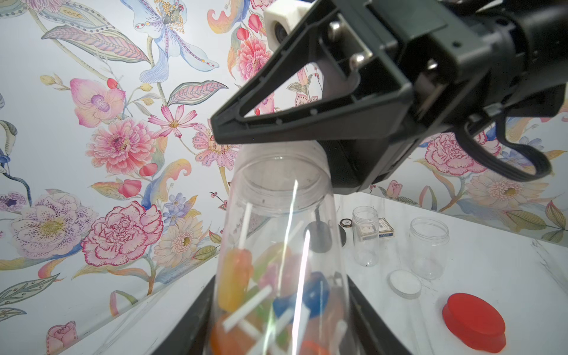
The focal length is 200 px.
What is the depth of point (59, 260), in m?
0.402
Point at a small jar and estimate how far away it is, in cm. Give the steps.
Position in the image: (429, 231)
Edge pixels: (429, 218), (429, 279)
Span in the image = 279 - 218 = 61 px
Real span ≈ 11.8 cm
Distance from the camera = focal length * real span / span in the image = 200 * 11.8 / 61 = 38.7 cm
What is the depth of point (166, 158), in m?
0.498
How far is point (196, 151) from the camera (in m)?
0.542
